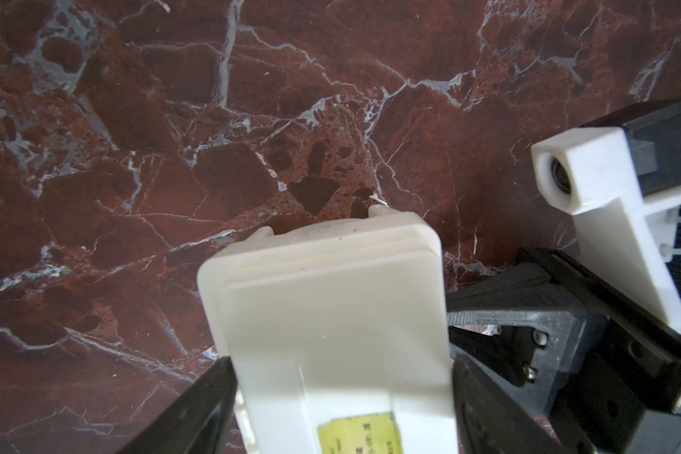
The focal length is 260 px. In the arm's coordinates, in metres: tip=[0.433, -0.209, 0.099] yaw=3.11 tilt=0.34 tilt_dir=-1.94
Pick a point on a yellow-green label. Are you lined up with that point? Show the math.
Yellow-green label: at (365, 433)
Where the gripper would land: (343, 369)
Error right in the image ≈ 0.007 m
Error up in the image ≈ -0.018 m
Image right, in the arm's axes = (cos(yaw), sin(yaw)) = (cos(3.11), sin(3.11)) = (-1.000, 0.032)
Image up, in the arm's axes = (-sin(yaw), cos(yaw)) = (-0.032, -1.000)
Move = error right · image right + error up · image up = 0.007 · (-1.000, 0.032) + (-0.018) · (-0.032, -1.000) = (-0.006, 0.018) m
Goal = tip + move = (0.433, -0.209) + (-0.006, 0.018) = (0.427, -0.191) m
Distance to move = √((-0.006)² + 0.018²) = 0.019 m
Lined up (within 0.02 m)? 0.019 < 0.02, so yes
